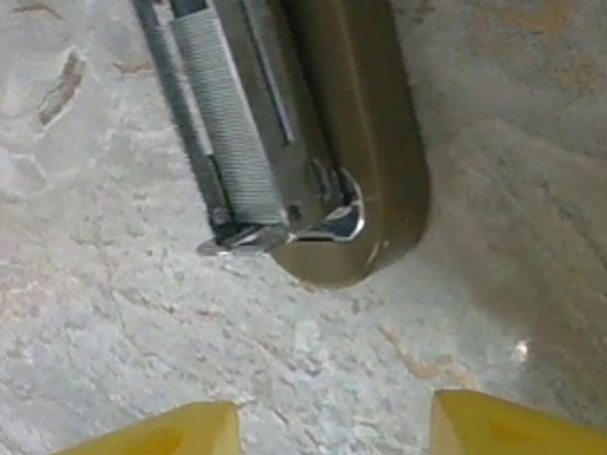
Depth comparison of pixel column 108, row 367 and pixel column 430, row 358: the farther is pixel column 108, row 367.
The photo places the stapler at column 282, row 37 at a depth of 9.0 cm.
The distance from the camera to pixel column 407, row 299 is 10.8 cm.
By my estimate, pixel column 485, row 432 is 8.3 cm from the camera.
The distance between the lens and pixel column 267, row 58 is 8.9 cm.
